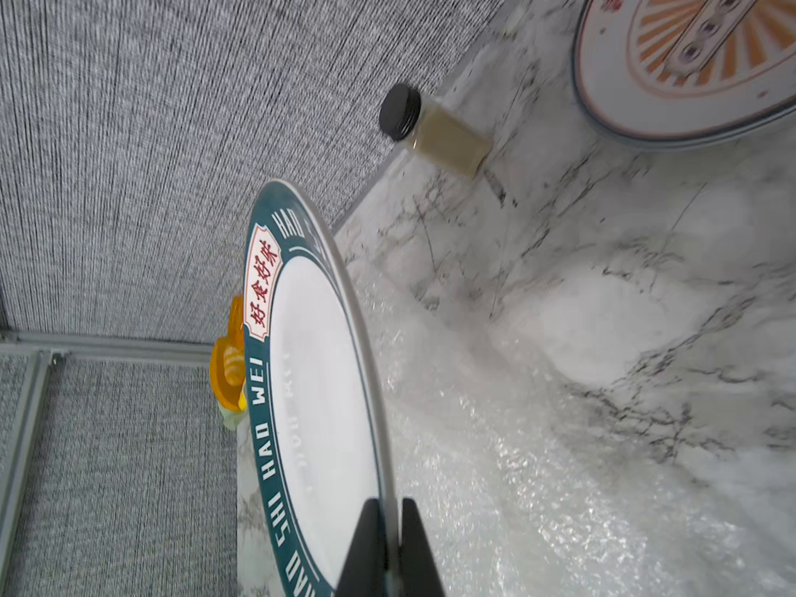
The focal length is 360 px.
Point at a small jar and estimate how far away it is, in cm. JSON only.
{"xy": [418, 123], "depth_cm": 31.5}
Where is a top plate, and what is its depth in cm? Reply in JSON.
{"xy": [685, 71], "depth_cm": 23.3}
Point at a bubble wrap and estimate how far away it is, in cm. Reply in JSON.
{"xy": [591, 552], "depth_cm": 24.4}
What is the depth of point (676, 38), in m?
0.241
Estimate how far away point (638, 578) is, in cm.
22.1
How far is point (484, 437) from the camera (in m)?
0.323
